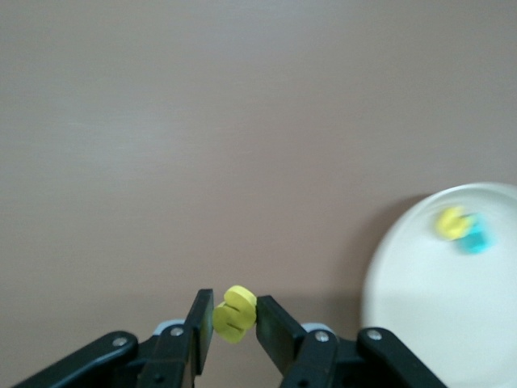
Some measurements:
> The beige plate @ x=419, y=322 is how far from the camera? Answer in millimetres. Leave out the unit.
254
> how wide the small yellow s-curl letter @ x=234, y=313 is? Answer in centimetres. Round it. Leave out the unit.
2
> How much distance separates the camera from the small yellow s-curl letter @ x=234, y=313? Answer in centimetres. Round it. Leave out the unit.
14
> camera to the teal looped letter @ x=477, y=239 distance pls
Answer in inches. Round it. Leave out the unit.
10
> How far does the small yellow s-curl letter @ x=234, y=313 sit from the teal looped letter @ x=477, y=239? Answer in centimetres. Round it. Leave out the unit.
23
